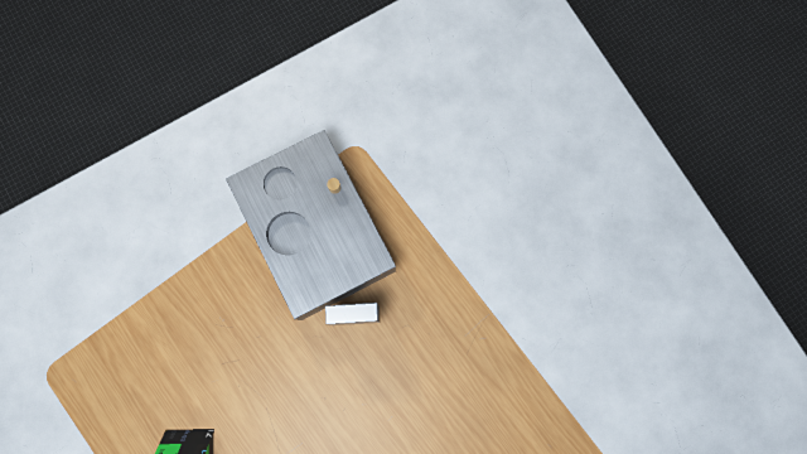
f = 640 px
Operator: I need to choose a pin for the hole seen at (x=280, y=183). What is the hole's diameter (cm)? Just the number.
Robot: 3.4
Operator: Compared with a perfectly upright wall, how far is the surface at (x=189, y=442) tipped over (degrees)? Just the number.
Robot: 34
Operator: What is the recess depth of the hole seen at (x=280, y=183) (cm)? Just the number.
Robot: 0.6
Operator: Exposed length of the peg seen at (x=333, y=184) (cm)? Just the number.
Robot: 1.6
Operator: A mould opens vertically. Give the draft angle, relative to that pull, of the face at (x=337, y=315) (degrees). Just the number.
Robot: 89
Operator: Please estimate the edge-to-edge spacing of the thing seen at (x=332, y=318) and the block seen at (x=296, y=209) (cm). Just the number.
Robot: 0.4
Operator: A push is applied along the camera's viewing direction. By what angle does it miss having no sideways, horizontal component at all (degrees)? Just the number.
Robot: 10
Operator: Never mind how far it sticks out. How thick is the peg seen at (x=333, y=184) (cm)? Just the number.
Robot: 1.2
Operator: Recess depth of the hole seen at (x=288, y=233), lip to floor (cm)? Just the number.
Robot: 1.1
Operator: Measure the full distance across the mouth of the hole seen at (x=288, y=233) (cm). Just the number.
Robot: 4.4
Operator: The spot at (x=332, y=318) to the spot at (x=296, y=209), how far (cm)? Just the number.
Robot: 11.5
